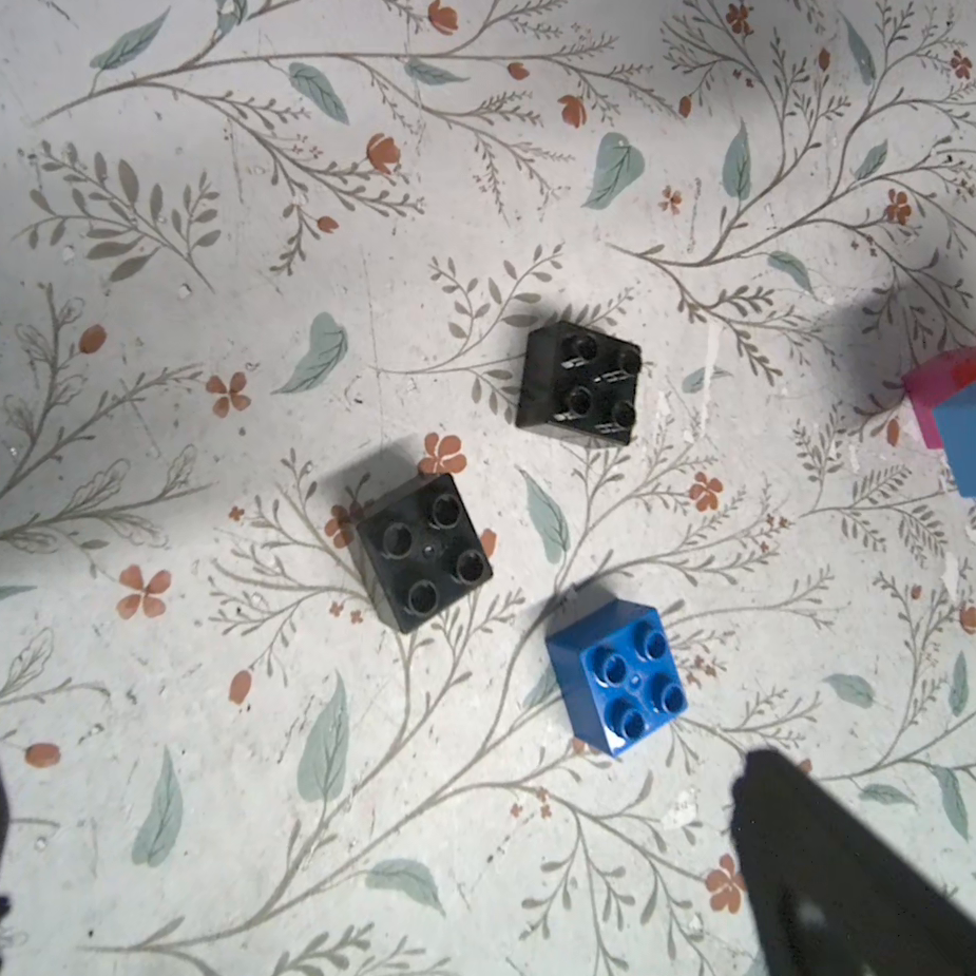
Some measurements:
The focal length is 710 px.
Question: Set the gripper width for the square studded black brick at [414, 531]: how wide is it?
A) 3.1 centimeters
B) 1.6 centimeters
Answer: A) 3.1 centimeters

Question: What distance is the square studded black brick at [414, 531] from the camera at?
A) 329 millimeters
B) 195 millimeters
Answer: B) 195 millimeters

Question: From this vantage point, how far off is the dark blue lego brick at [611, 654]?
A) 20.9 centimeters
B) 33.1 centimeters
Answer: A) 20.9 centimeters

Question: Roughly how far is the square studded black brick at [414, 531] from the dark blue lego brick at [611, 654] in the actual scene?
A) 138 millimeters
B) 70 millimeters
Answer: B) 70 millimeters

